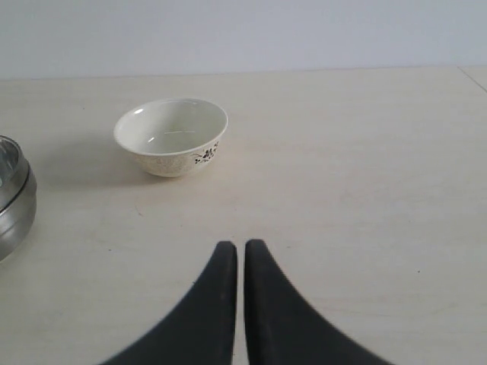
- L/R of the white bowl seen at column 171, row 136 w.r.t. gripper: left
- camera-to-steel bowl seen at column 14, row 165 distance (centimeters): 32.2
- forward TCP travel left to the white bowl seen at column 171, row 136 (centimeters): 35.6
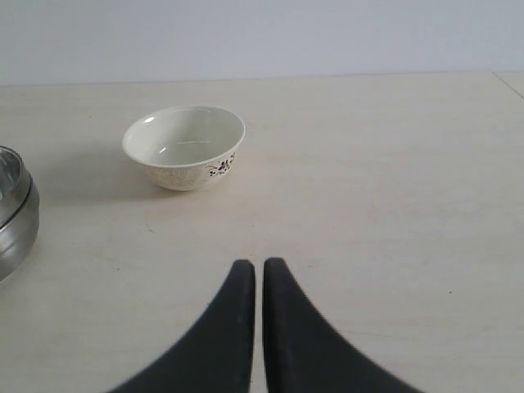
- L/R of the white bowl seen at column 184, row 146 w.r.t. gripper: left
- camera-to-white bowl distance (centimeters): 47.2
